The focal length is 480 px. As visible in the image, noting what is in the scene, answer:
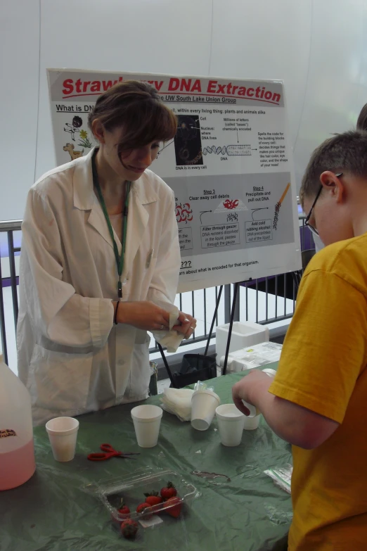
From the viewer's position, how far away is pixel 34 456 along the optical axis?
1.31 meters

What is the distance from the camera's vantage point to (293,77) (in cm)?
762

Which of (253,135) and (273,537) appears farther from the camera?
(253,135)

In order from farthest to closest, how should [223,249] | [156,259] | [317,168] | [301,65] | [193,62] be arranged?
1. [301,65]
2. [193,62]
3. [223,249]
4. [156,259]
5. [317,168]

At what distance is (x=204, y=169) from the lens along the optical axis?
2.58 m

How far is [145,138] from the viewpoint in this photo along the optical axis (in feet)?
5.06

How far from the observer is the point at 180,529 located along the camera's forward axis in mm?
1090

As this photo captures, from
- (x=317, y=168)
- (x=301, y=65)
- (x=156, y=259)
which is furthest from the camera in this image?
(x=301, y=65)

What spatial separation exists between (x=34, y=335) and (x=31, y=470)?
1.84 ft

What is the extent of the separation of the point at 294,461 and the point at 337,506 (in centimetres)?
13

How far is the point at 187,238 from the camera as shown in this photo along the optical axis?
101 inches

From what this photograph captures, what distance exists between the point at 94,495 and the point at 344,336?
777 mm

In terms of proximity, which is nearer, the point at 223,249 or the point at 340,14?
the point at 223,249

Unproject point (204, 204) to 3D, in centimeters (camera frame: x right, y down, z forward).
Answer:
(11, -38, 259)

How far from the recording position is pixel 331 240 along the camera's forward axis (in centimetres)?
100

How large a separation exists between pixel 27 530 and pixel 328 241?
3.00 feet

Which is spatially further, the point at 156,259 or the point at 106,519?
the point at 156,259

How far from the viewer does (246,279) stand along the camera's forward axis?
2760 mm

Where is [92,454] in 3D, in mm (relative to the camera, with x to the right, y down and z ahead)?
(-258, 505, 1370)

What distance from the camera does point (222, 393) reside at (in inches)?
71.9

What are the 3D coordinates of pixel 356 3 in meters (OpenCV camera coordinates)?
(2.91, -4.59, 8.17)

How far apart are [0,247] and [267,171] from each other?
8.75ft

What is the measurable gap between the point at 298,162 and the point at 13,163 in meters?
5.27
